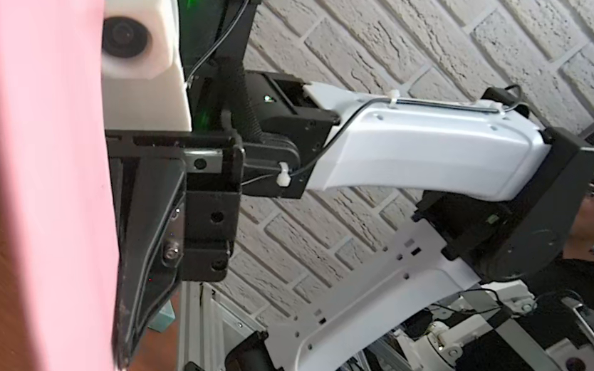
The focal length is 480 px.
Quick check: how far is the point at x=80, y=366 from the point at x=555, y=228?
(A) 45 centimetres (B) 77 centimetres
Answer:
(A) 45 centimetres
If you measured from the camera, would the point at x=204, y=330 or the point at x=335, y=162 be closer?
(A) the point at x=204, y=330 (B) the point at x=335, y=162
Answer:
(B) the point at x=335, y=162
Work out how far the point at x=80, y=366 is from the camera's viewpoint.
(A) 6 centimetres (B) 3 centimetres
Answer:
(A) 6 centimetres
